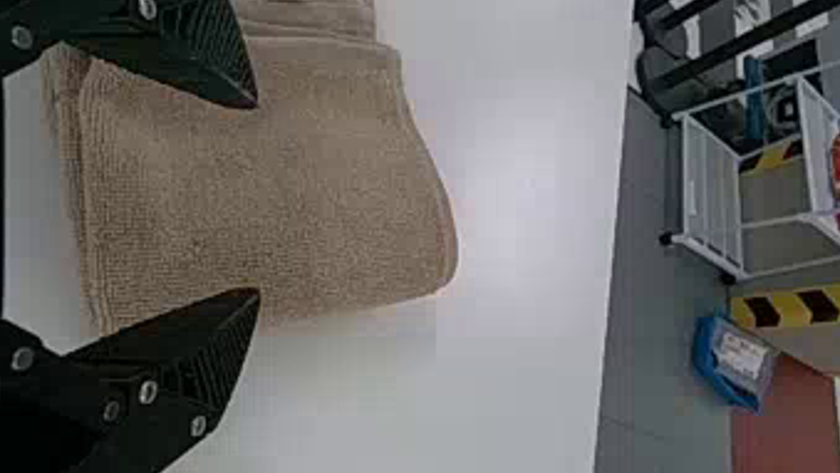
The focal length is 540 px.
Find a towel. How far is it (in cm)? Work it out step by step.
Location: (281, 199)
Edges: (65, 185), (410, 118)
Span in the image = sqrt((410 - 65)**2 + (185 - 118)**2) = 351 px
Actual span ~ 17.0 cm
Depth = focal length * actual span / span in the image = 540 * 17.0 / 351 = 26.2 cm
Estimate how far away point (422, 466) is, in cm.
31.1
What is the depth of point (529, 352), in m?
0.378
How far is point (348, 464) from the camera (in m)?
0.288
